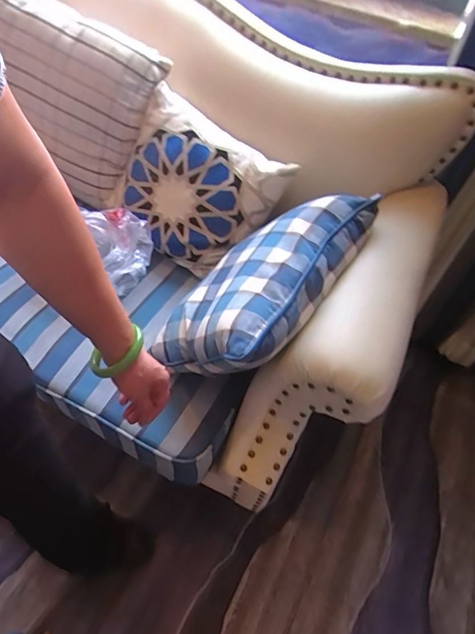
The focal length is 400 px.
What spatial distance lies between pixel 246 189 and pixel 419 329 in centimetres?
79.6

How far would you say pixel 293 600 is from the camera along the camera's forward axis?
0.953m

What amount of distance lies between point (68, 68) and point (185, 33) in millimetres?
291

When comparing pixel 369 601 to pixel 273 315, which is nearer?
pixel 273 315

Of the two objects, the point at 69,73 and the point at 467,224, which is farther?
the point at 467,224

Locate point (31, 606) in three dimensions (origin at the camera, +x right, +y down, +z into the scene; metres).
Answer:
(-0.479, 0.672, 0.919)

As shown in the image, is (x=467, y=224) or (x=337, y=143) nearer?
(x=337, y=143)

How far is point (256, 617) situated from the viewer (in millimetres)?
921

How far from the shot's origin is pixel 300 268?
695 millimetres

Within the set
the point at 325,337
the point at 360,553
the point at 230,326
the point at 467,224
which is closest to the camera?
the point at 230,326

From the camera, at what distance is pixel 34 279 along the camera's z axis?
0.391m

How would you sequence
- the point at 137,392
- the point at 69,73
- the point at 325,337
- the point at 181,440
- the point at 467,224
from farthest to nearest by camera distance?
the point at 467,224 → the point at 69,73 → the point at 181,440 → the point at 325,337 → the point at 137,392

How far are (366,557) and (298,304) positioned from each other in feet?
2.514

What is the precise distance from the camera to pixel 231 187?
877 millimetres

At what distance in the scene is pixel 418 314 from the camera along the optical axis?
131.5 centimetres

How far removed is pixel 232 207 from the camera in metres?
0.894

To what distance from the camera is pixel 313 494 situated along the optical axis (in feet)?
3.589

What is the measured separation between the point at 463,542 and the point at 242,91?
4.044 ft

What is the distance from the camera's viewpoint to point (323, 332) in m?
0.693

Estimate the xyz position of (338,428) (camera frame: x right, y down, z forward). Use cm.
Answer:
(28.4, 31.4, 111.5)

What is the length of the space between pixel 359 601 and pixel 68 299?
1023mm

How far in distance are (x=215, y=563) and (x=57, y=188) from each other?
0.952 meters

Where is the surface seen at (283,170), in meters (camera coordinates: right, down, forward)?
(0.100, -0.320, 0.866)
